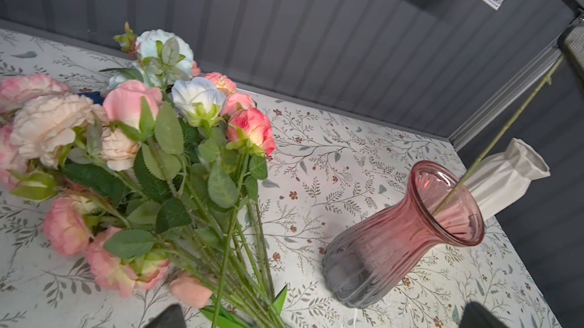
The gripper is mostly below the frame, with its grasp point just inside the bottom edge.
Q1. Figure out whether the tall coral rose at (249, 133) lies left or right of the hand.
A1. left

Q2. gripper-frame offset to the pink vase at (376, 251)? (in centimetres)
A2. right 6.9, down 15.9 and forward 19.6

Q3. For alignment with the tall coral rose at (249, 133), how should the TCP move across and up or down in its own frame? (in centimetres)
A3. left 10.3 and down 6.4

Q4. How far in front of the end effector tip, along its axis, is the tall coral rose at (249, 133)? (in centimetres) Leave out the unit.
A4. 32.2

